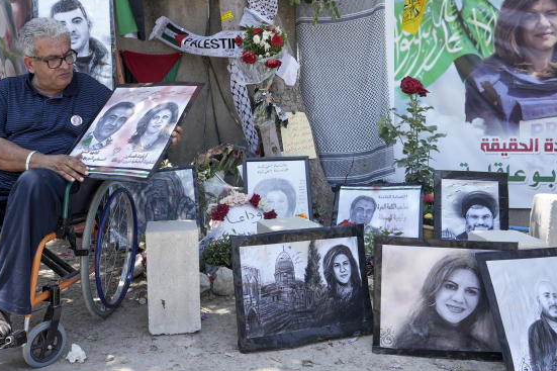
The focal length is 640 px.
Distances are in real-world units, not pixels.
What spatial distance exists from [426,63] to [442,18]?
14.5 inches

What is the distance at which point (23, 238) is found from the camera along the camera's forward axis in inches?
96.4

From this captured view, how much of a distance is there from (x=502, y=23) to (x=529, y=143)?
3.07ft

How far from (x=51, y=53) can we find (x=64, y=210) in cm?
79

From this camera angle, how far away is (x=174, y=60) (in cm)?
538

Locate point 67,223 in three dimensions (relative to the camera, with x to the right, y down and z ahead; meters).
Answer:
(-0.90, 0.16, 2.70)

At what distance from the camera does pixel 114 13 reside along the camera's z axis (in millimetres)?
4597

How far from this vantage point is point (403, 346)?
9.02 ft

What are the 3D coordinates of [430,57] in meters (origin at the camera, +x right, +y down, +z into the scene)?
(1.19, -1.01, 5.10)

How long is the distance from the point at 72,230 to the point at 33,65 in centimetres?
85

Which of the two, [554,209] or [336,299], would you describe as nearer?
[336,299]

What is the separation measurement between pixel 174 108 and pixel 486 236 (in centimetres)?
155

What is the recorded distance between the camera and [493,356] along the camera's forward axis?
8.88ft

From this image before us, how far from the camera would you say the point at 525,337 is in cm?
258

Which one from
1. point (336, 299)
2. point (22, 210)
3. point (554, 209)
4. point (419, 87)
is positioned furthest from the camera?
point (419, 87)

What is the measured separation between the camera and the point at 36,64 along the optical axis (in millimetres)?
2967

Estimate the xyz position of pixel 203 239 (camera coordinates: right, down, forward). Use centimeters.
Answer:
(-46, 33, 396)

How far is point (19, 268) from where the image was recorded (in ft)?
8.05

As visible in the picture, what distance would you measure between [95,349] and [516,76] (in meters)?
3.76

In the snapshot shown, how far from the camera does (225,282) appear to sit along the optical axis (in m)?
3.57

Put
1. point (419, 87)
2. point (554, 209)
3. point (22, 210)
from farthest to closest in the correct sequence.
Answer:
point (419, 87) > point (554, 209) > point (22, 210)

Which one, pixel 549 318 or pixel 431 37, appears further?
pixel 431 37

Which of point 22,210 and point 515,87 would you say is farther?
point 515,87
